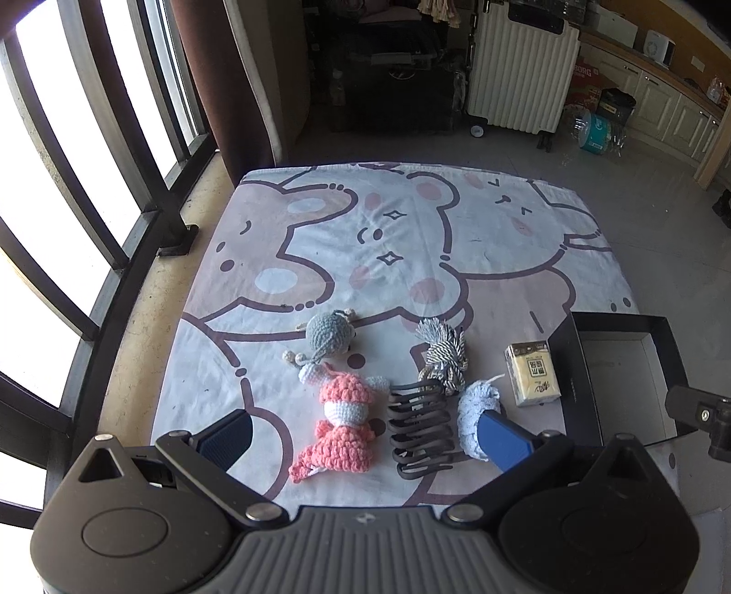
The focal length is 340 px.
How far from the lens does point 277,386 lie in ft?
1.312

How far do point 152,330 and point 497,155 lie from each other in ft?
3.665

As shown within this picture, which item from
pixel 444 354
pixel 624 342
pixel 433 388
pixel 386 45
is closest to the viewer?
pixel 433 388

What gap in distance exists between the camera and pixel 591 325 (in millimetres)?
383

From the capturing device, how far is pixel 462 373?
0.373 m

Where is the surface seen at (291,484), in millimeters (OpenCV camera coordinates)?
(-80, 164, 342)

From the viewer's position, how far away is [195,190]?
2.366 feet

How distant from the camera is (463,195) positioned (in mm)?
574

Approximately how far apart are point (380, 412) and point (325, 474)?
9.5 centimetres

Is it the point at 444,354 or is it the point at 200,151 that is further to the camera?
the point at 200,151

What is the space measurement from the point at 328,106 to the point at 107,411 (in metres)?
1.067

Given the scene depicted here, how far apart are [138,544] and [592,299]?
0.588m

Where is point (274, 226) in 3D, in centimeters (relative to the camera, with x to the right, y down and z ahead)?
(-15.1, -18.2, 54.3)

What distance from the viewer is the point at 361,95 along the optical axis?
2.925 feet

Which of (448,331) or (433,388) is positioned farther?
(448,331)

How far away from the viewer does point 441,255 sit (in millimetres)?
497

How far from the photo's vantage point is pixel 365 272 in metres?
0.483

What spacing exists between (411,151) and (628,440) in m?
1.075

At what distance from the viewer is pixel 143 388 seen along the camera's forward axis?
45.8 cm

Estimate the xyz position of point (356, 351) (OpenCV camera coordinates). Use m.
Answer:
(-0.009, 0.022, 0.419)

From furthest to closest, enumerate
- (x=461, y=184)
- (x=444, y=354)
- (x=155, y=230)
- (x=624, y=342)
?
(x=461, y=184) > (x=155, y=230) > (x=624, y=342) > (x=444, y=354)

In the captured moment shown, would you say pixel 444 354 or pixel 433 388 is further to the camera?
pixel 444 354

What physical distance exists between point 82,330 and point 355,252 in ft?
1.381
